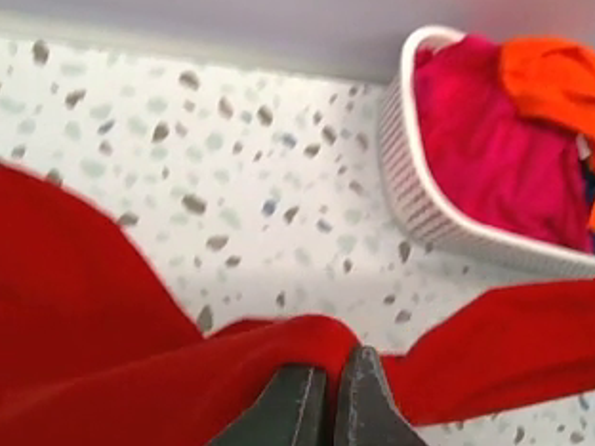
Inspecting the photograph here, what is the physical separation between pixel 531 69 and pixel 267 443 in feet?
2.384

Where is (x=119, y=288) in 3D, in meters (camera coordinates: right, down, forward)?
(-0.133, 0.050, 0.575)

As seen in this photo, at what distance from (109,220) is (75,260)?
0.043 m

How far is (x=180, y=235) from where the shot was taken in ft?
2.042

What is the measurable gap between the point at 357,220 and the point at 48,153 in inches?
11.16

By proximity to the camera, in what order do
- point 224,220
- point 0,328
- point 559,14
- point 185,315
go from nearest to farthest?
point 0,328 → point 185,315 → point 224,220 → point 559,14

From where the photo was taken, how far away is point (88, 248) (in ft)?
1.891

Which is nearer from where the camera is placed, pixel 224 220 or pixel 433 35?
pixel 224 220

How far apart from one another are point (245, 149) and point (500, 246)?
0.259 m

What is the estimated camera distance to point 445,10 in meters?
0.764

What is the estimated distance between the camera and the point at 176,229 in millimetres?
622

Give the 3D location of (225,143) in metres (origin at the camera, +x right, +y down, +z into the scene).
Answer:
(-0.063, -0.071, 0.684)

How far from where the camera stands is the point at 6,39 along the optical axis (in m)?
0.625

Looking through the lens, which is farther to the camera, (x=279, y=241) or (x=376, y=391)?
(x=279, y=241)

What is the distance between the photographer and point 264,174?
69.2 centimetres

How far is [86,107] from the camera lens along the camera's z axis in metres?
0.632

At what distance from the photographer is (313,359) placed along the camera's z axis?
129mm

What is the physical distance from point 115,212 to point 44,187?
0.055 metres

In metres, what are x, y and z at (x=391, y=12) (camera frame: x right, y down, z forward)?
(0.096, -0.213, 0.748)

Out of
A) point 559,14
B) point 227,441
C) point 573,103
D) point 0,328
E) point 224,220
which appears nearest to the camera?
point 227,441

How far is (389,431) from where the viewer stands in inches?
3.73

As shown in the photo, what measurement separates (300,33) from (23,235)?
13.35 inches

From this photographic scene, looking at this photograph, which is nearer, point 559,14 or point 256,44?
point 256,44
